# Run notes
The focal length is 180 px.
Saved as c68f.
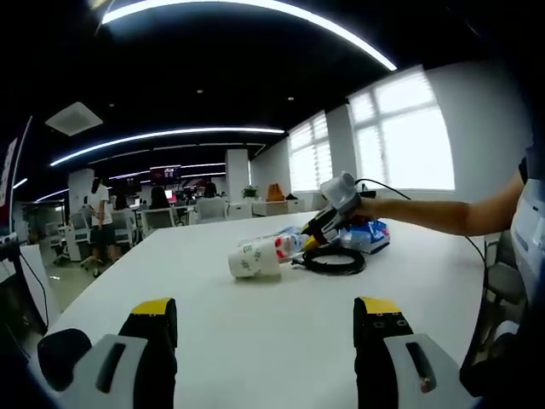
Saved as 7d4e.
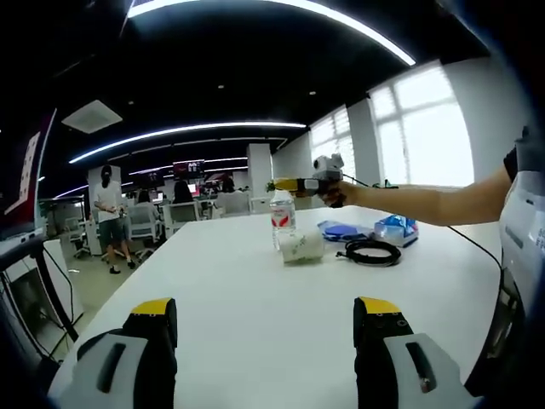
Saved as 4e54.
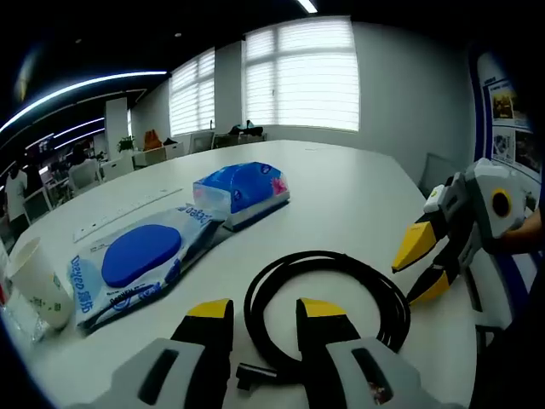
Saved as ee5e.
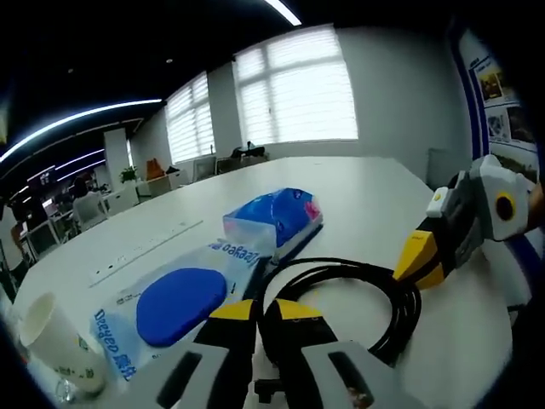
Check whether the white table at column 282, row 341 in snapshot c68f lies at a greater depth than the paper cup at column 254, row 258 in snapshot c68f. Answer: no
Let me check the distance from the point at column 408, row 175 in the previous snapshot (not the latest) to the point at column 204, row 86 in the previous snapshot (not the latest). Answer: approx. 3.97 m
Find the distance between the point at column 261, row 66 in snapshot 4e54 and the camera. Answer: approx. 2.15 m
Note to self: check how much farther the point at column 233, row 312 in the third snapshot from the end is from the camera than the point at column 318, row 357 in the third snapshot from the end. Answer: approx. 0.09 m
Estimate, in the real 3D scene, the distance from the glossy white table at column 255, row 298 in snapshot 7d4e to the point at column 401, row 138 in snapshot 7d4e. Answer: approx. 3.32 m
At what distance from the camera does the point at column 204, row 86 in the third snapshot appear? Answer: approx. 2.91 m
